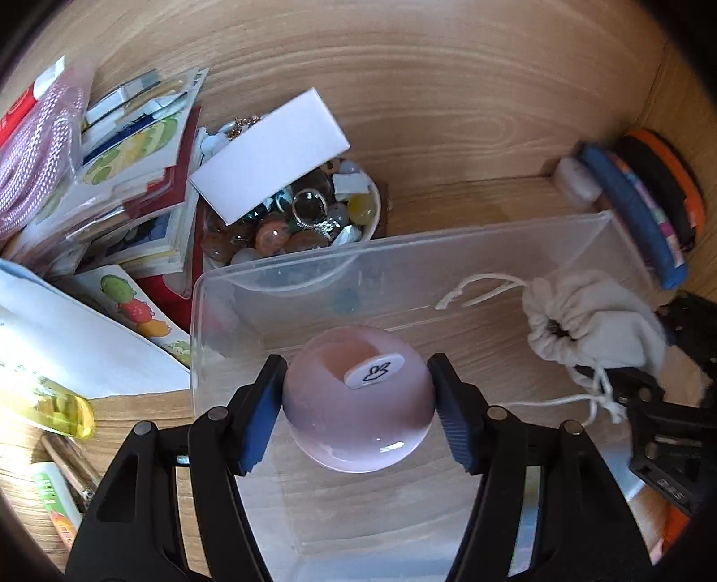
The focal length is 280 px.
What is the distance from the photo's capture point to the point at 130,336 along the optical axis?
9.1 cm

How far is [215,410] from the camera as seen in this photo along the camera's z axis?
74 millimetres

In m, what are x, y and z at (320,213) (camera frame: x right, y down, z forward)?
(-0.023, -0.045, 0.153)

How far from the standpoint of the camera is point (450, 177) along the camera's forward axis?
0.23 meters

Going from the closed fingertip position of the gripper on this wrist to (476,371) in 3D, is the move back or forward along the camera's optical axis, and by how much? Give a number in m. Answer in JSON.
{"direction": "forward", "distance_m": 0.039}

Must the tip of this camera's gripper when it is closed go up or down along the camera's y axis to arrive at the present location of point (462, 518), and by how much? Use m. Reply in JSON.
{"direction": "down", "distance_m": 0.112}

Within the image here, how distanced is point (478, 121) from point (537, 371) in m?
0.20

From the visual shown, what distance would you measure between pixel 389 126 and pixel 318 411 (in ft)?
0.60

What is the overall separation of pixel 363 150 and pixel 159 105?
0.14 metres

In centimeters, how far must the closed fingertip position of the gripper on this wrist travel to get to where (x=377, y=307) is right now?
5.3

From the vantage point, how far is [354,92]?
0.14 metres

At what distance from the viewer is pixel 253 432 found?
0.236 ft

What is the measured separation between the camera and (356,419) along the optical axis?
8.2 centimetres

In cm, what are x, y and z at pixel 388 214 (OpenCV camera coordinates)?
(2.5, -6.7, 23.6)

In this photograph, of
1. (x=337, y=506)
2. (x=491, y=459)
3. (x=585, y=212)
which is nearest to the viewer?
(x=491, y=459)

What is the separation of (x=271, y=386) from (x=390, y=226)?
174 millimetres

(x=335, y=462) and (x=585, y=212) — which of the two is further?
(x=585, y=212)

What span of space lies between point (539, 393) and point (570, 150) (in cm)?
28.3

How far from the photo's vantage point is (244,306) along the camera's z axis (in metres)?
0.14

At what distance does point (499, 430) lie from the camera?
0.06 meters

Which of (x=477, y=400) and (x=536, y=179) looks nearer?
(x=477, y=400)

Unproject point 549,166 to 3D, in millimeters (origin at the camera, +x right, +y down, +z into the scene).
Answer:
(225, -148, 247)

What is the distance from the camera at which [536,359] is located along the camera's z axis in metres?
0.17

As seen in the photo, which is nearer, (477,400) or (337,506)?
(477,400)

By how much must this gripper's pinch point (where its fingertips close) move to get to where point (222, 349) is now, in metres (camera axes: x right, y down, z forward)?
(-0.074, -0.004, 0.002)

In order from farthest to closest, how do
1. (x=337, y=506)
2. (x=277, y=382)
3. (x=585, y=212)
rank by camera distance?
(x=585, y=212) → (x=337, y=506) → (x=277, y=382)

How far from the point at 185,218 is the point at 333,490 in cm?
17.3
